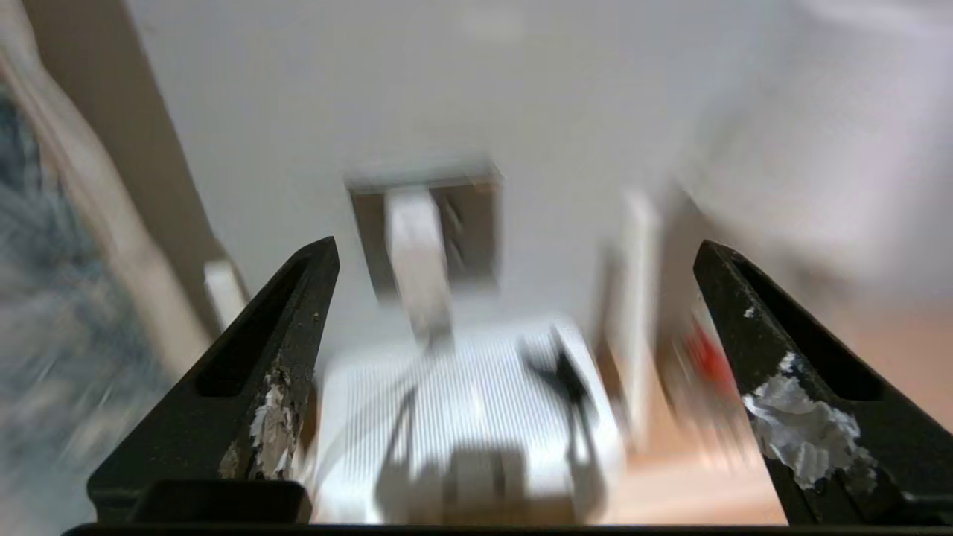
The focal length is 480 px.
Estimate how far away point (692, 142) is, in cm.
27.3
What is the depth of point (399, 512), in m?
0.30
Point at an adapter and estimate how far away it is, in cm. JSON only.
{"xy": [418, 260], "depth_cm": 25.8}
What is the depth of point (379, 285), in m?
0.32
